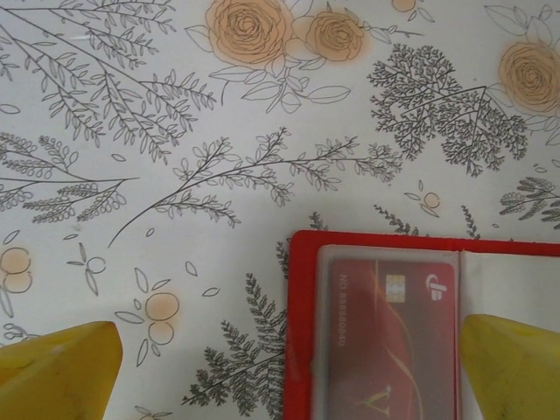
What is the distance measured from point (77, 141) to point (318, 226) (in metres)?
0.106

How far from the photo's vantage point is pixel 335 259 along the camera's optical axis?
13.9cm

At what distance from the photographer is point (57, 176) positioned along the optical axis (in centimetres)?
13.6

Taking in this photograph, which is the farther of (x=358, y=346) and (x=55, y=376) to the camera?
(x=358, y=346)

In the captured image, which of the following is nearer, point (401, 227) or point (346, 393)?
point (346, 393)

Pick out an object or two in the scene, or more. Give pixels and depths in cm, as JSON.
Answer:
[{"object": "floral tablecloth", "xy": [175, 131], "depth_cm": 14.5}, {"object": "card holder", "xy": [302, 332], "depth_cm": 13.6}]

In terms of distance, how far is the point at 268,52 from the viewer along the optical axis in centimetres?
15.7

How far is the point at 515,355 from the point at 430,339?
6.9 cm

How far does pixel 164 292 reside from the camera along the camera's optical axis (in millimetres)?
135

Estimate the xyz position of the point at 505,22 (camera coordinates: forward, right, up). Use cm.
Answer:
(17.8, 11.7, 9.9)

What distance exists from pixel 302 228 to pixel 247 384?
0.066 metres

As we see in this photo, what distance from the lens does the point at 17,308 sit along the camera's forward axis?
127 mm

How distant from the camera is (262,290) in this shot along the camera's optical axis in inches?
5.52

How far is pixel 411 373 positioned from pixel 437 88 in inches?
5.15

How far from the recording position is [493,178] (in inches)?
6.41

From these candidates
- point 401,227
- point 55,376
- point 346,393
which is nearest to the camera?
point 55,376

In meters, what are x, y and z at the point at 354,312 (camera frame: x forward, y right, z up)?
(0.135, 0.029, -0.041)

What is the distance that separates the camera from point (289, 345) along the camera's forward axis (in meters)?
0.136
